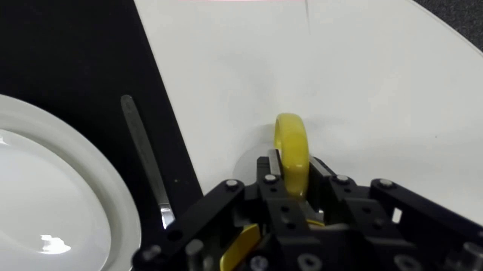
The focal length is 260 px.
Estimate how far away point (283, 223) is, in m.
0.09
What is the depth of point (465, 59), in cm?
19.4
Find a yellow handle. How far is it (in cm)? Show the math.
Pixel: (291, 143)
Edge pixels: (280, 158), (308, 155)
Apparent span = sqrt((308 - 280)^2 + (158 - 155)^2) = 28 px
Physical span: about 1.6 cm
Depth = focal length * physical span / apparent span = 260 * 1.6 / 28 = 14.9 cm
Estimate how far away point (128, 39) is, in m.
0.20
